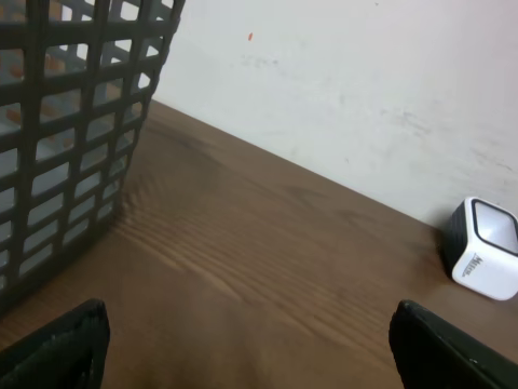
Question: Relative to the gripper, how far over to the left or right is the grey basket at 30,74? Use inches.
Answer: 3.4 in left.

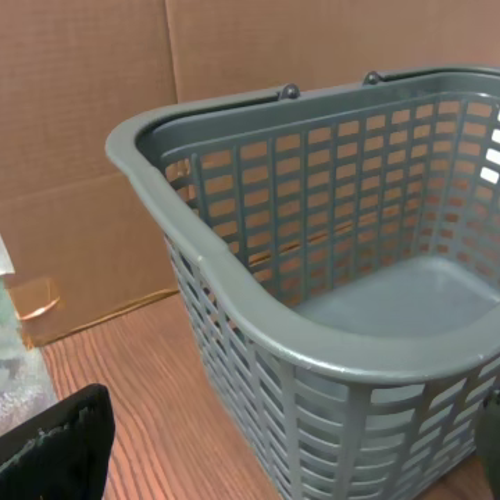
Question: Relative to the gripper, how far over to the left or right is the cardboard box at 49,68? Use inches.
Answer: 8.3 in left.

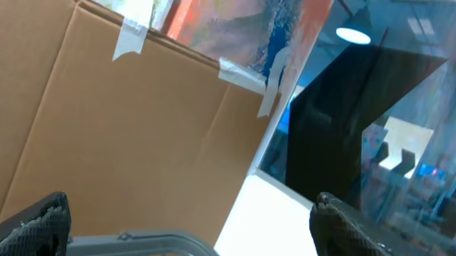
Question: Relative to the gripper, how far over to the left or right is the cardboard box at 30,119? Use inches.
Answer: 9.3 in left.

